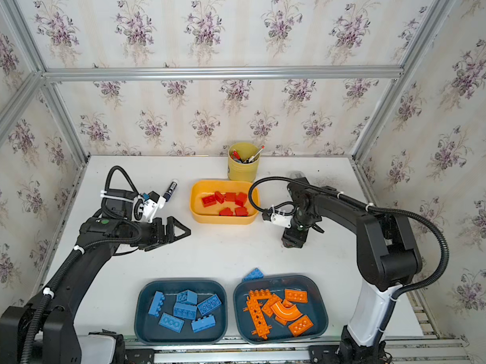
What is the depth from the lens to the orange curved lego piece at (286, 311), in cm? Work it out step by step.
Opposite edges: (271, 307), (302, 315)
Real span ~ 8.5 cm
Span in pixels = sqrt((302 - 271)**2 + (315 - 307)**2) = 32 px
Focal length ~ 290 px
Depth = focal length * real span / span in pixels = 290 * 8.5 / 32 = 77.0 cm
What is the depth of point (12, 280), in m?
0.827
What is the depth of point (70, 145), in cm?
116.9
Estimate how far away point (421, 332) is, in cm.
80.4
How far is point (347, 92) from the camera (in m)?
1.082
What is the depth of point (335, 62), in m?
0.994
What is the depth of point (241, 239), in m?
0.990
